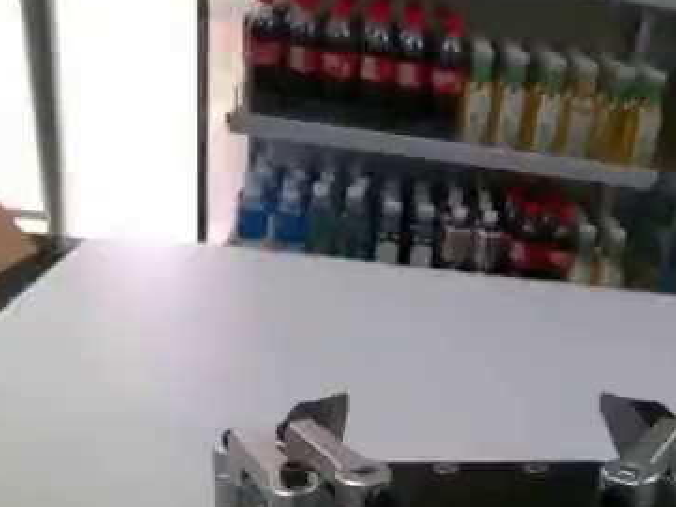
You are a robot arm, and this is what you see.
What depth does the camera see the spot at pixel (x=512, y=19) at?

1.47 m.

Going by depth from the camera, is the spot at pixel (x=118, y=287) the nearer one relative to the spot at pixel (x=620, y=62)? Answer yes or no.

Yes.

So how far away from us is the spot at pixel (x=476, y=266) in this picture?

1.33 m.

need distance the spot at pixel (x=8, y=217) to the spot at pixel (x=343, y=144)

1.19 m.

Estimate depth: the spot at pixel (x=231, y=116).

1.26 m.

How far off is the spot at pixel (x=343, y=144) from whoever took this picture?

1.25 m.

The spot at pixel (x=8, y=217) — depth?

1.96 m.

Between the spot at pixel (x=231, y=116) and the spot at pixel (x=118, y=287), how far is it?

0.85 m.

